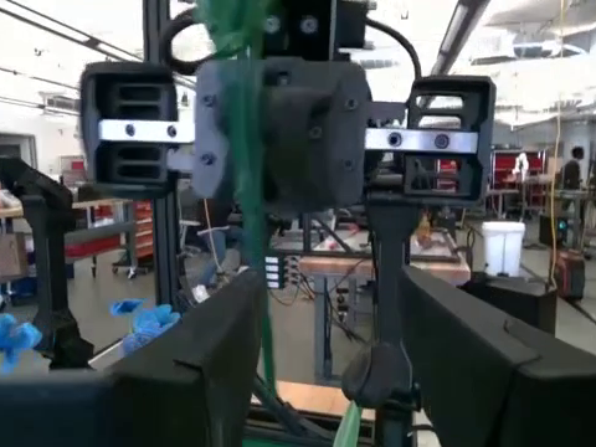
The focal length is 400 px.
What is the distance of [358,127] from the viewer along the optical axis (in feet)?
0.491

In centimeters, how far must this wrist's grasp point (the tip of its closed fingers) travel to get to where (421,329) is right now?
2.7

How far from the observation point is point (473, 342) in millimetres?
70

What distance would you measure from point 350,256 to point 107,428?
6.628ft

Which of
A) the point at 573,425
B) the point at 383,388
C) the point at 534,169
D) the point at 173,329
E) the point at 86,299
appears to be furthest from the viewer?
the point at 534,169

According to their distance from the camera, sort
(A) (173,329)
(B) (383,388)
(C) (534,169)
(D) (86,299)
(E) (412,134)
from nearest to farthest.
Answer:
(A) (173,329) < (E) (412,134) < (B) (383,388) < (D) (86,299) < (C) (534,169)

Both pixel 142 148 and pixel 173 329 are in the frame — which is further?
pixel 142 148

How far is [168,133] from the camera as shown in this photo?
0.591ft

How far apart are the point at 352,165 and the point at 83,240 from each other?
445.7cm

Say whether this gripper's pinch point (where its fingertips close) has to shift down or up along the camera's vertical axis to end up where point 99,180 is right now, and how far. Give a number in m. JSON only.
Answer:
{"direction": "up", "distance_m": 0.038}

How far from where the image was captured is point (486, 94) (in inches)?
6.56

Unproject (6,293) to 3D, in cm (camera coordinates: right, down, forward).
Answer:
(-279.7, 67.5, 378.3)

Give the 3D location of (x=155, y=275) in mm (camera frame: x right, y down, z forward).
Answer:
(-231, 84, 650)

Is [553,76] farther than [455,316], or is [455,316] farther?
[553,76]

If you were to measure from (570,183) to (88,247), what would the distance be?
5.454 m

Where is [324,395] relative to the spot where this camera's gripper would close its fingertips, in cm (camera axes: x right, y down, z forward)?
(4.2, 30.7, 65.2)

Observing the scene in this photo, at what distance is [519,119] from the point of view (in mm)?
4662

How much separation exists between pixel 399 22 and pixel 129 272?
12.727ft

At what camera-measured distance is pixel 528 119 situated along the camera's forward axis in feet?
15.261

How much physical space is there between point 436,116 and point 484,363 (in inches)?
5.06

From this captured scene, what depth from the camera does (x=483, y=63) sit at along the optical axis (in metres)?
4.524

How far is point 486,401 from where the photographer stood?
6.7 cm

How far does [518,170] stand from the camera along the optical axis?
186.78 inches

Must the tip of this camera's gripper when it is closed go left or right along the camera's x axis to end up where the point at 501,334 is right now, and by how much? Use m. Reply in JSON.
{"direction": "right", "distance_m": 0.026}

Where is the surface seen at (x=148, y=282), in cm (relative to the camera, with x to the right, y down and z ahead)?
(-162.7, 64.1, 434.4)

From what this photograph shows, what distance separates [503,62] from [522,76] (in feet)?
0.853

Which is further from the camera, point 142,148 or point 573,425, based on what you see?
point 142,148
